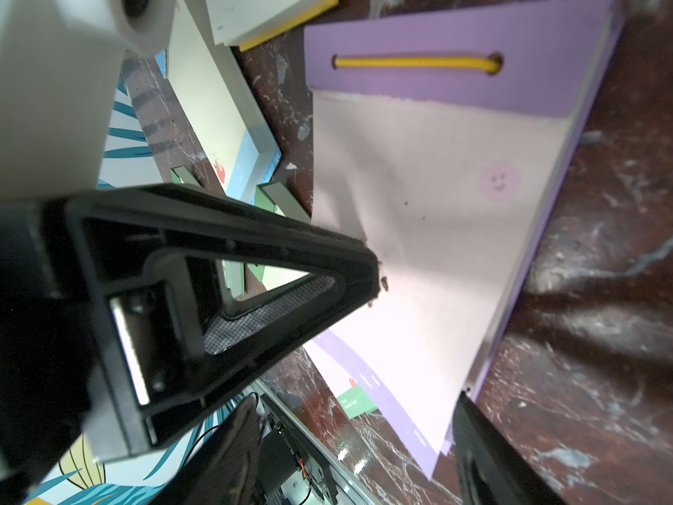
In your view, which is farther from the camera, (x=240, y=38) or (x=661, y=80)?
(x=240, y=38)

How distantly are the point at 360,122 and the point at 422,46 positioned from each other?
0.031m

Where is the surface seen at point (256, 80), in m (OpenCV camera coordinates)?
(-0.048, -0.098, 0.176)

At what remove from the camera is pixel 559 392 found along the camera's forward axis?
9.7 cm

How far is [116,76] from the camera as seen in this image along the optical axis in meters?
0.099

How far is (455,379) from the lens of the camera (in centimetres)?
10.6

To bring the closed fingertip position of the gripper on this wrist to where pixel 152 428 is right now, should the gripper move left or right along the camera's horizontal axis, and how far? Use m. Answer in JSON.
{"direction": "left", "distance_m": 0.055}

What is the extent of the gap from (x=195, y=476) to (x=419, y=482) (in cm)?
19.3

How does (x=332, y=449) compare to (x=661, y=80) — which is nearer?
(x=661, y=80)

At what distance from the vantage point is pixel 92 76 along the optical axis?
0.296 ft

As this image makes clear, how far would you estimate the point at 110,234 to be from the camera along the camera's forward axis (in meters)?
0.069

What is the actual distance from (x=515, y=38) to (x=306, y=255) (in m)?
0.073

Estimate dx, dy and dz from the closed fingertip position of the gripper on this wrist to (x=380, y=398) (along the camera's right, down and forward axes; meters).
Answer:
(0.018, 0.024, 0.057)

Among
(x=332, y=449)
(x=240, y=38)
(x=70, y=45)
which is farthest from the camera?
(x=332, y=449)

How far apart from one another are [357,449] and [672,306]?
0.266 metres

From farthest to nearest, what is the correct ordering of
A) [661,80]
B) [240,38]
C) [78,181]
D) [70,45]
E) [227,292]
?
[240,38] → [227,292] → [78,181] → [70,45] → [661,80]

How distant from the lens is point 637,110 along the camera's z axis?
5.9 centimetres

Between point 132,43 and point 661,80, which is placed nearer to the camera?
point 661,80

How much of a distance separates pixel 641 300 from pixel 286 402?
42.9 centimetres

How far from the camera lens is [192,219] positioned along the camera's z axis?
0.245 feet

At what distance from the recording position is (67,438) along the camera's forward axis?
0.074 meters

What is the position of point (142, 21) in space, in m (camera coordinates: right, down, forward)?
(-0.057, -0.064, 0.086)

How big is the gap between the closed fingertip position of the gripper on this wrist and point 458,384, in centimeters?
4.2

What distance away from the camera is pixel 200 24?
0.176 m

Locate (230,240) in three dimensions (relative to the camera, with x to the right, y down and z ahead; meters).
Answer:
(-0.029, -0.003, 0.080)

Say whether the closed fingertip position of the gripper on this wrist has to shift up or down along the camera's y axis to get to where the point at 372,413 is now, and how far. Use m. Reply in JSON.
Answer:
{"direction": "down", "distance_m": 0.066}
